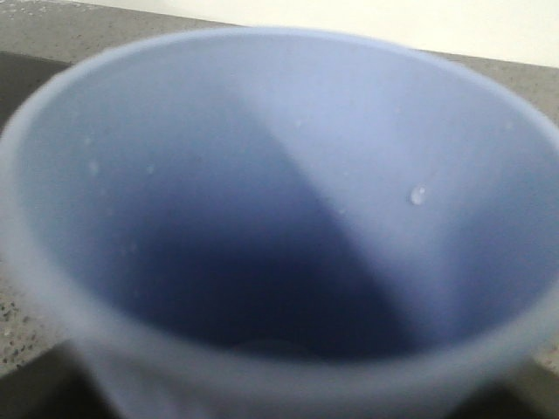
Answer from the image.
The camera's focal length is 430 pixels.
1. Range to the spot at pixel (232, 298)?
(A) 13 centimeters (B) 24 centimeters
A
2. Looking at this photo, is the spot at pixel (272, 38) or the spot at pixel (93, 365) farther from where the picture was taken?
(A) the spot at pixel (272, 38) (B) the spot at pixel (93, 365)
A
3. Estimate the camera's range to the spot at pixel (230, 73).
(A) 9 centimeters (B) 5 centimeters
A
4. please estimate depth for the spot at pixel (491, 257)
(A) 17 centimeters (B) 35 centimeters (C) 8 centimeters (D) 73 centimeters
C
5. Depth to the spot at pixel (196, 311), please.
(A) 5 centimeters (B) 8 centimeters (C) 12 centimeters
C
6. what depth is the spot at pixel (473, 261) at
(A) 5 centimeters (B) 3 centimeters (C) 15 centimeters (D) 8 centimeters
D
